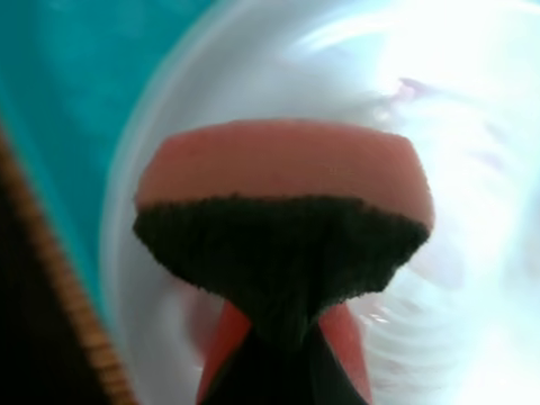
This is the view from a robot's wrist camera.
Which has the larger distance to the camera, point (440, 199) or point (127, 360)?
point (127, 360)

Would you say the plate located at (507, 169) sits under 5 cm away from the camera?
no

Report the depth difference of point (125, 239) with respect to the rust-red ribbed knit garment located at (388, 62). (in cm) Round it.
not in the image

What distance is point (537, 165) from the camera at in cm? Round it.
around 11 cm

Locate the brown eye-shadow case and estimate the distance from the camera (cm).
not found

